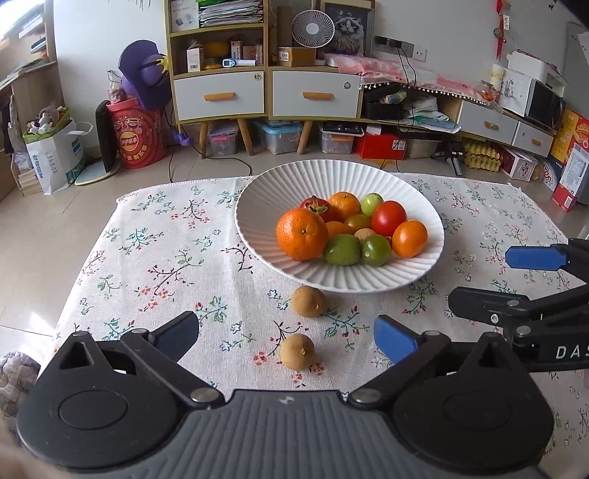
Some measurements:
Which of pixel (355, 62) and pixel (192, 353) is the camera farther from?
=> Pixel (355, 62).
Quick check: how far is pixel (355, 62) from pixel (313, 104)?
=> 26.6 cm.
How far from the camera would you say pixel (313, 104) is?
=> 100.1 cm.
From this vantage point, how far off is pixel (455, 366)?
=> 7.6 cm.
